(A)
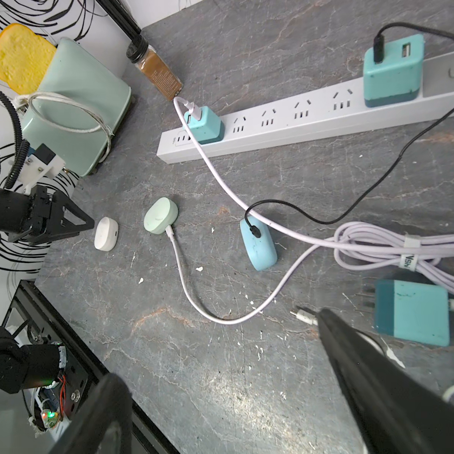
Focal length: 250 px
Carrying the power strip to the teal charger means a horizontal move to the left in the frame.
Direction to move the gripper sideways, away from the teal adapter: left.
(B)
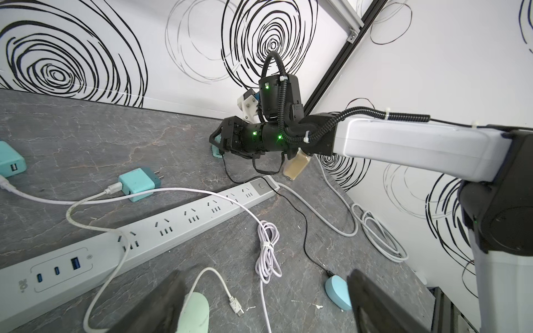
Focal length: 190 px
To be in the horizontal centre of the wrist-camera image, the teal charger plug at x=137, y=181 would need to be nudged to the right.
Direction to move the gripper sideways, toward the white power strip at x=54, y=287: left.
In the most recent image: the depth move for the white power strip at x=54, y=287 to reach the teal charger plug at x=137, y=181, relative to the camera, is farther
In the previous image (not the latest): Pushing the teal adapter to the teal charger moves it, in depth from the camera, farther
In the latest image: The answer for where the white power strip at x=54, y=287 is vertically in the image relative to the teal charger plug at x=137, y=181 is down.
